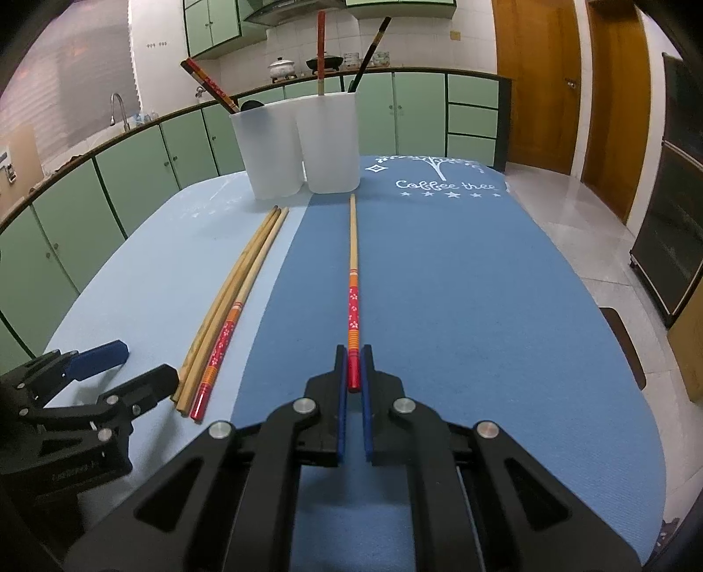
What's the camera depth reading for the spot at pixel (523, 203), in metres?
1.36 m
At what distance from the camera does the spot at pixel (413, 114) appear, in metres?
1.59 m
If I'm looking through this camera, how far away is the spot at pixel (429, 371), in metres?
0.13 m
